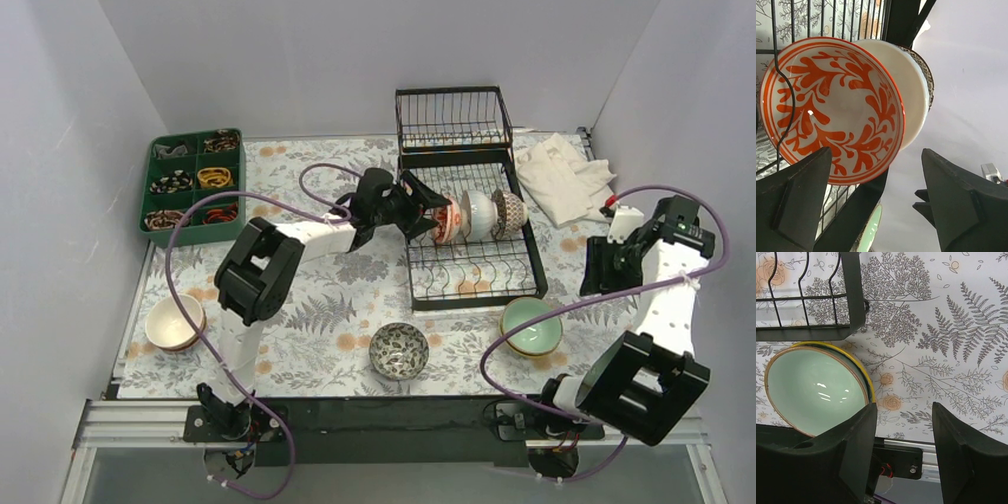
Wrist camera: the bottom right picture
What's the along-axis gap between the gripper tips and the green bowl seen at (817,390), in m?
0.076 m
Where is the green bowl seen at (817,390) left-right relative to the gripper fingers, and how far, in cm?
left 11.2 cm
